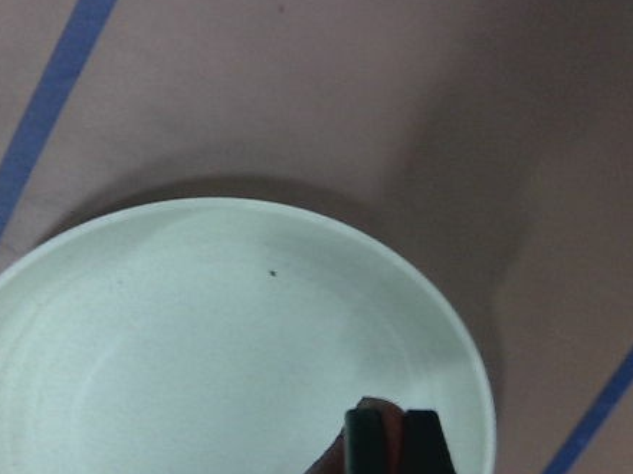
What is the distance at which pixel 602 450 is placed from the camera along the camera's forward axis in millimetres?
282

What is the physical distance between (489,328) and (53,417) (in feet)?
0.552

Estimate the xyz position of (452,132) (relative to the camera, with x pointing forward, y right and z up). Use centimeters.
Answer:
(23.7, 4.9, 3.8)

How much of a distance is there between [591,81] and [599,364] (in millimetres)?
115

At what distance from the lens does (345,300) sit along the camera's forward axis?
9.73 inches

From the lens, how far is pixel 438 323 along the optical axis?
0.238 metres

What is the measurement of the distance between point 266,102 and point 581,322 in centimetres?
15.1

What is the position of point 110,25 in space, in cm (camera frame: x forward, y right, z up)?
(21.8, -6.8, 7.0)

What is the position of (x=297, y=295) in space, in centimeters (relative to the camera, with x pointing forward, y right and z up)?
(24.6, -0.7, -2.1)

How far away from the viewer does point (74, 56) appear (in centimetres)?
22.0

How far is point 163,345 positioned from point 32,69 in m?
0.106

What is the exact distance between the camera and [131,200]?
0.773 feet

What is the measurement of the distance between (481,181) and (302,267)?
73mm

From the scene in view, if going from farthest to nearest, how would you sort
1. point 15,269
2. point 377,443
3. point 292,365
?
point 292,365 → point 15,269 → point 377,443

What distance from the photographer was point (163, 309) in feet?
0.802

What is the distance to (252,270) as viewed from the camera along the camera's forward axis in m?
0.242

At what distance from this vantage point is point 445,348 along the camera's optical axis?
24.3 centimetres

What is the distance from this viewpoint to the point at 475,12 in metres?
0.225

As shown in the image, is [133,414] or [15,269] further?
[133,414]

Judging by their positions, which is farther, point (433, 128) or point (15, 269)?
point (433, 128)

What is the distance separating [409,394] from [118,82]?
157 mm

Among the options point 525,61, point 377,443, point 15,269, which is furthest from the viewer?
point 525,61
